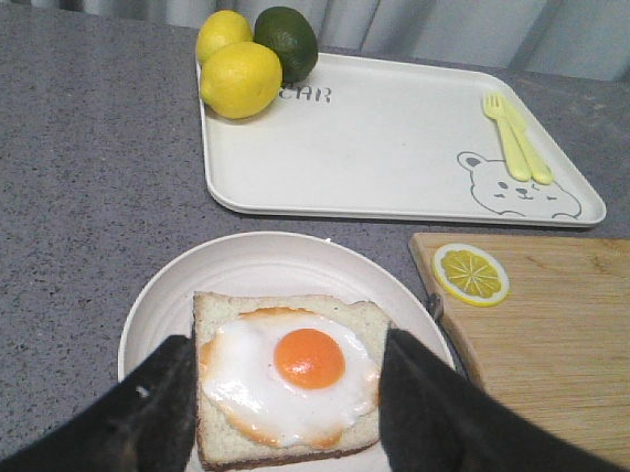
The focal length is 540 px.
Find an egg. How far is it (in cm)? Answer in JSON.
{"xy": [291, 377], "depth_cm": 30.7}
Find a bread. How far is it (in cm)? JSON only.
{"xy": [225, 449], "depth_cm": 28.1}
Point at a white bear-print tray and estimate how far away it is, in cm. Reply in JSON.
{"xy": [372, 138], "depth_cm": 54.3}
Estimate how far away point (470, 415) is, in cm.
8.2
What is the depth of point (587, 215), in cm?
51.8
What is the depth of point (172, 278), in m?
0.345
